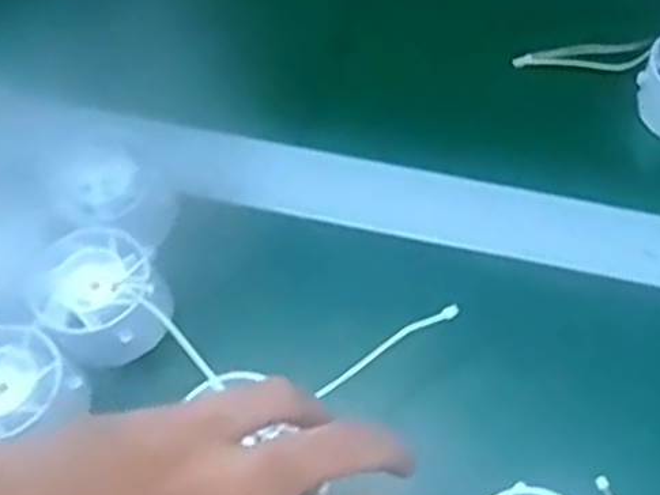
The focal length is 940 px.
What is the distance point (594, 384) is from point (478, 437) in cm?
5.6

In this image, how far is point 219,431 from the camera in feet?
0.97

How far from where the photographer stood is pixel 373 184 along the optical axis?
1.507 feet

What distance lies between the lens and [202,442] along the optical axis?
0.29 m

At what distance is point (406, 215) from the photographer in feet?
1.47

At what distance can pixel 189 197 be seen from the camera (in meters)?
0.45

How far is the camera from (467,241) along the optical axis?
1.421 ft

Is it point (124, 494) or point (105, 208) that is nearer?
point (124, 494)

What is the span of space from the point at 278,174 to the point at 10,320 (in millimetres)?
139

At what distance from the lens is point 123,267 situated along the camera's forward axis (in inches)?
16.44

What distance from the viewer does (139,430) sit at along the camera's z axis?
287 mm

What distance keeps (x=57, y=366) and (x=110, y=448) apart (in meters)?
0.12

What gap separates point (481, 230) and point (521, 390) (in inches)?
3.12

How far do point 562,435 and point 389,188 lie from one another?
0.14 metres

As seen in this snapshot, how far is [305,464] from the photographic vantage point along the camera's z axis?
296 millimetres

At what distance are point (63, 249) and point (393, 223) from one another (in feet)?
0.47

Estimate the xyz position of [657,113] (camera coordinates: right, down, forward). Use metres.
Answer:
(0.164, -0.067, 0.451)

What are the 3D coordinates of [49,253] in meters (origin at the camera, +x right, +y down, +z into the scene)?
(-0.117, 0.003, 0.419)

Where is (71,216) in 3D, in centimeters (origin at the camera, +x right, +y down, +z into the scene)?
(-11.1, -1.3, 43.0)

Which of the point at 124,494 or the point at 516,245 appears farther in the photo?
the point at 516,245
